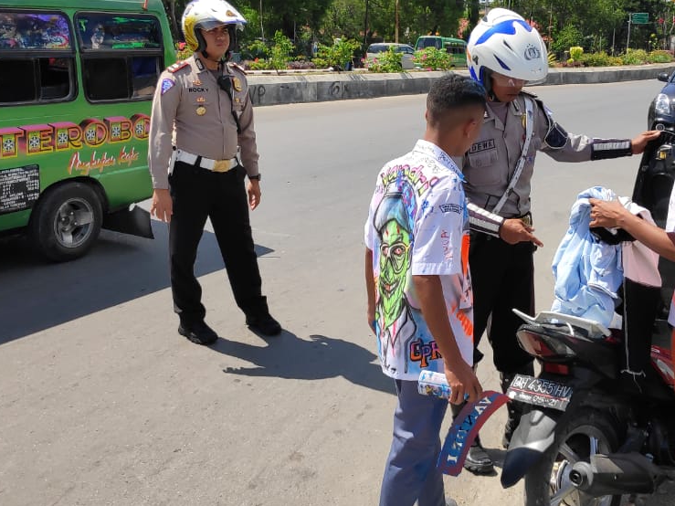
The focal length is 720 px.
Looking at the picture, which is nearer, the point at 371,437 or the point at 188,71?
the point at 371,437

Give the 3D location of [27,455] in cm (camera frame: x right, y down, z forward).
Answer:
(-135, 88, 336)

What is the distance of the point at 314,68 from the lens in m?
24.5

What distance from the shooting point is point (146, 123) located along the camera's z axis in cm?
643

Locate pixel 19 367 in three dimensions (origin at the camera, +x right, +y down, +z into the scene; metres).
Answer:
(-1.74, 0.62, 4.19)

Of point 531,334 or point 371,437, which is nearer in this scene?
point 531,334

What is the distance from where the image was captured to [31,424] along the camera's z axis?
361 centimetres

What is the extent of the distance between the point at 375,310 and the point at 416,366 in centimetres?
25

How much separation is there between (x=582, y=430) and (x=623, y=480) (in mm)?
212

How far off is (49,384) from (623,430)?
9.45ft

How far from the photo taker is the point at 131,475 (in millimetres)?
3206

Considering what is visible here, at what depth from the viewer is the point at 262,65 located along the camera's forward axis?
22546 millimetres

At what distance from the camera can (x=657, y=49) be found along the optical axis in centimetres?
5505

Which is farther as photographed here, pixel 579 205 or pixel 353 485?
pixel 353 485

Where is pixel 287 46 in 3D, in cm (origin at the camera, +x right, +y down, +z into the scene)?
(-159, -663, 2289)

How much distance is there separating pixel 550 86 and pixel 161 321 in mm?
24801

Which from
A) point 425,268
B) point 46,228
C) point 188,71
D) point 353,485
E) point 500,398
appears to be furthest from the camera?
point 46,228

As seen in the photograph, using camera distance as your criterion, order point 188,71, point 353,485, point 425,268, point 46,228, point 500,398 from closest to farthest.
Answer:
1. point 425,268
2. point 500,398
3. point 353,485
4. point 188,71
5. point 46,228

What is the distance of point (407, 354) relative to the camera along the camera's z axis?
2243 millimetres

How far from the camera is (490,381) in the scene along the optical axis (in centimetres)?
406

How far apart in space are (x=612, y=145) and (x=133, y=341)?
300cm

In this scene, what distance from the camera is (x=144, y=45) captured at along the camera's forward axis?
6329 millimetres

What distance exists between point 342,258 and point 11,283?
2.49 metres
